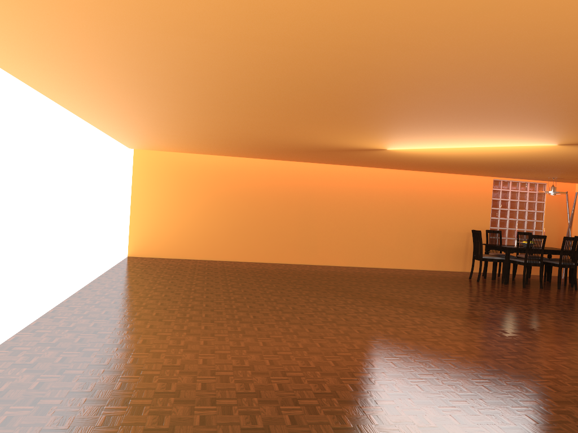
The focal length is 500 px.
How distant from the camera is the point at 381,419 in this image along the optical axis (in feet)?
8.01

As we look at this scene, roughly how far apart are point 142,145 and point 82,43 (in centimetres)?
486

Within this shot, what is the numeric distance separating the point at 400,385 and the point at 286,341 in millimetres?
1028

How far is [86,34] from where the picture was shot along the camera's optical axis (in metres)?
2.23

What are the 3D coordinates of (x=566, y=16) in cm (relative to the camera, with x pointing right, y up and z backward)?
(94, 68, -170)

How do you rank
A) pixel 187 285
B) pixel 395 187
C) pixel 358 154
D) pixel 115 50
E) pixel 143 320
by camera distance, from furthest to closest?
pixel 395 187 > pixel 358 154 > pixel 187 285 > pixel 143 320 > pixel 115 50

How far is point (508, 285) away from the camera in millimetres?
7669

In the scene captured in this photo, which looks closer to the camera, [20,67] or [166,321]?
[20,67]

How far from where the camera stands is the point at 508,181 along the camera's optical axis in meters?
9.16

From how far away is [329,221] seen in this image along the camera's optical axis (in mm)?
8643

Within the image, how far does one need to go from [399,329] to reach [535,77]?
8.25ft

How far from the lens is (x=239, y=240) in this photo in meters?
8.42

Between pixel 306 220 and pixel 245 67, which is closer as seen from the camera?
pixel 245 67

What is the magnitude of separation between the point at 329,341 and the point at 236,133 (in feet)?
8.03

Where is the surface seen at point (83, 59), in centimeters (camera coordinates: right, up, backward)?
(-109, 83, -265)

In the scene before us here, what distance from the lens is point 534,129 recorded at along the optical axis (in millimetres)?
3866

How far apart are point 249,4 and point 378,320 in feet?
11.4

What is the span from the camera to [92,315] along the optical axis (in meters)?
4.12

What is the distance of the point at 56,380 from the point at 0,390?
0.88 feet

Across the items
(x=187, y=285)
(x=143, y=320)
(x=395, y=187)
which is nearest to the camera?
(x=143, y=320)

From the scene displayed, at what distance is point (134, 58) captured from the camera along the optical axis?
2575mm

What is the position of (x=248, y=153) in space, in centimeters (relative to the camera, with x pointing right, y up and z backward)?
(-59, 91, -726)

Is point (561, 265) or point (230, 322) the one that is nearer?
point (230, 322)
